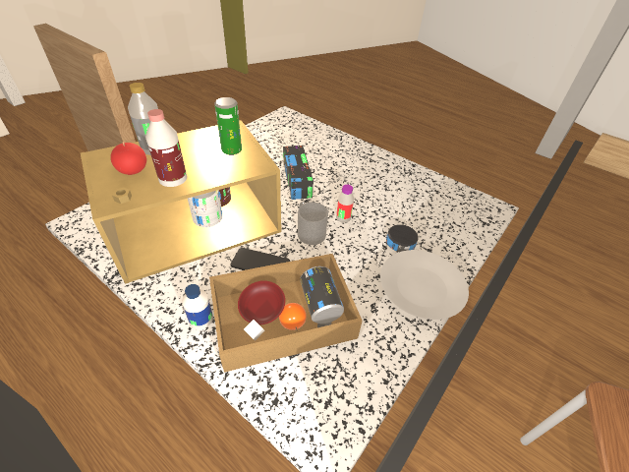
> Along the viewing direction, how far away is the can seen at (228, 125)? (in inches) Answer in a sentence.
The can seen at (228, 125) sits about 35.6 inches away.
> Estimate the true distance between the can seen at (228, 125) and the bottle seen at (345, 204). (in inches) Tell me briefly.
About 15.1 inches, straight-line.
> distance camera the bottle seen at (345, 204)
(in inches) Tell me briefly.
42.3 inches from the camera.
